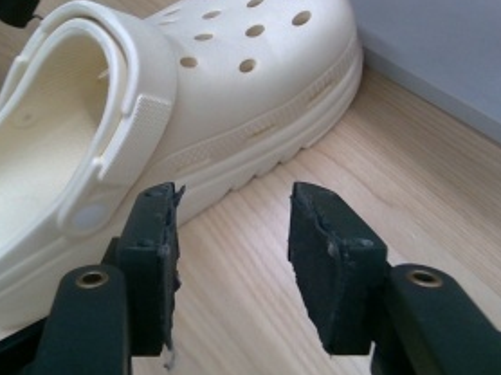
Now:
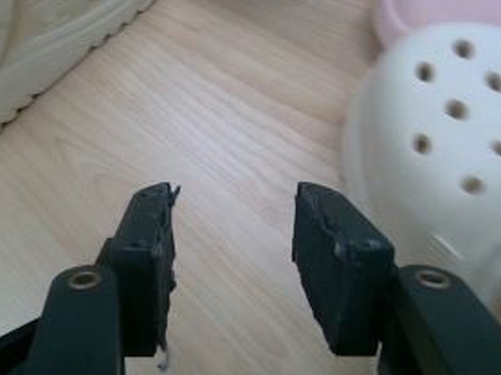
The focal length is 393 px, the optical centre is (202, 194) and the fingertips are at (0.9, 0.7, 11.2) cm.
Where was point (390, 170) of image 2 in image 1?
out of view
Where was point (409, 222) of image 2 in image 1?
out of view
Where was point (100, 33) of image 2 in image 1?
[245, 175]
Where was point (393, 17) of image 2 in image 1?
out of view
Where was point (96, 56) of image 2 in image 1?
[229, 201]
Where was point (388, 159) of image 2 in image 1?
out of view
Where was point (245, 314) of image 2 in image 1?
out of view
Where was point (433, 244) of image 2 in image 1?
out of view
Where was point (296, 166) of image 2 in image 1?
out of view
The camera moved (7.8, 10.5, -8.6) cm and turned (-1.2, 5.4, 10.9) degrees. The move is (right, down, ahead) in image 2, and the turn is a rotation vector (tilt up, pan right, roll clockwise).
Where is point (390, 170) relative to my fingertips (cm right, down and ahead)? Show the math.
Same point in image 1: out of view, so can't triangulate
Estimated depth ≈ 16.1 cm
Right of the camera = (x - centre x) * depth / focal length = (390 - 202) * 16.1 / 393 = 7.7 cm
Down from the camera = (y - centre y) * depth / focal length = (170 - 194) * 16.1 / 393 = -1.0 cm
From the fingertips = (right, down, depth) - fingertips = (7.7, -1.0, 16.1) - (0.9, 0.7, 11.2) = (6.8, -1.7, 4.9) cm
Would the fingertips close on that exact spot? no
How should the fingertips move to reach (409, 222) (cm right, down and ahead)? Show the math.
Same point in image 1: out of view, so can't triangulate
Estimated depth ≈ 15.2 cm
Right of the camera = (x - centre x) * depth / focal length = (409 - 202) * 15.2 / 393 = 8.0 cm
Down from the camera = (y - centre y) * depth / focal length = (222 - 194) * 15.2 / 393 = 1.1 cm
From the fingertips = (right, down, depth) - fingertips = (8.0, 1.1, 15.2) - (0.9, 0.7, 11.2) = (7.1, 0.4, 4.0) cm
Would the fingertips close on that exact spot? no
